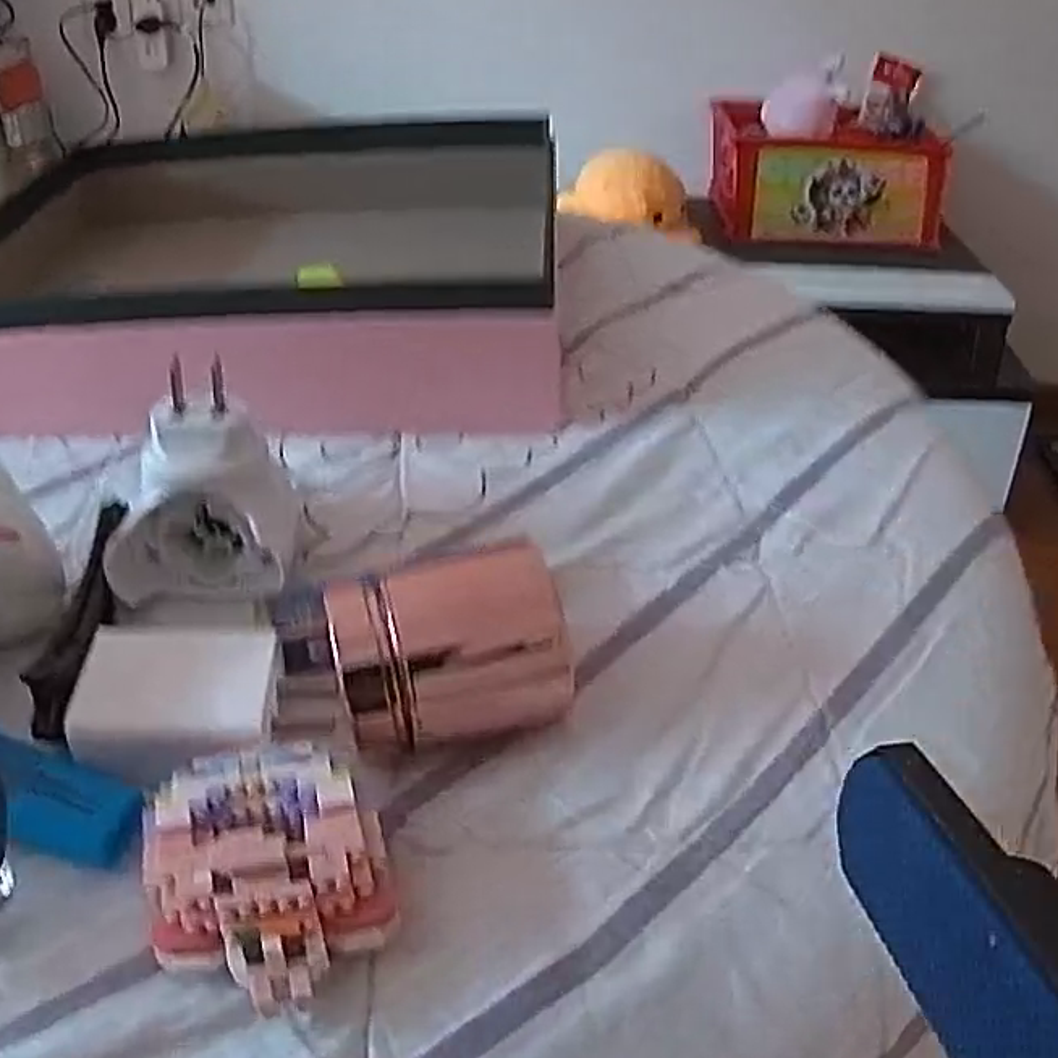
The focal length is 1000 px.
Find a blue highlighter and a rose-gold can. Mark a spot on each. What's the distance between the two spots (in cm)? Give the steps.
Blue highlighter: pixel (70, 812), depth ~ 21.1 cm
Rose-gold can: pixel (447, 651), depth ~ 22.1 cm
Difference in the image plane ~ 9.5 cm
Depth difference = 22.1 - 21.1 = 1.0 cm
Distance = sqrt(difference in the image plane**2 + depth difference**2) = sqrt(9.5**2 + 1.0**2) = 9.6 cm
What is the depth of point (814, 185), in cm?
126.6
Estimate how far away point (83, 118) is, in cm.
152.0
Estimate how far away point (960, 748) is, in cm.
21.6
